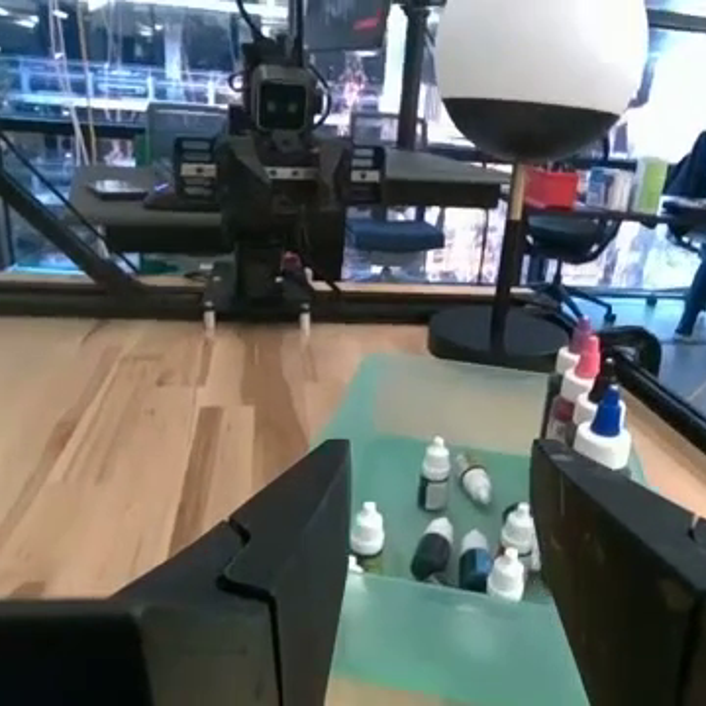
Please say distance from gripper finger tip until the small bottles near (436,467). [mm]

My estimate: 307 mm.

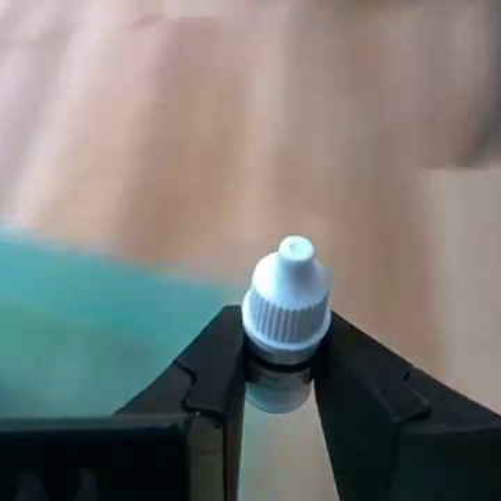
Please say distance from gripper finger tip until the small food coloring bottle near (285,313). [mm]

My estimate: 29 mm.

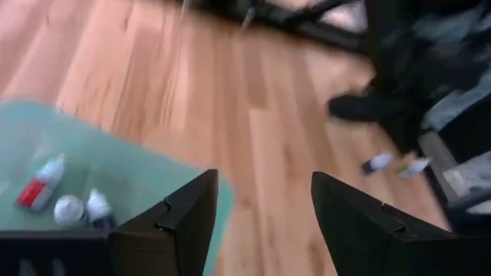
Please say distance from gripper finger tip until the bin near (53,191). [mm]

My estimate: 215 mm.

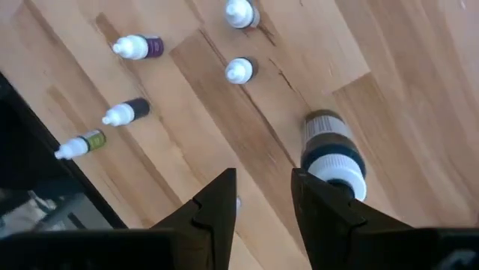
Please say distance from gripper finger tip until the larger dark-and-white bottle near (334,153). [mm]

My estimate: 42 mm.

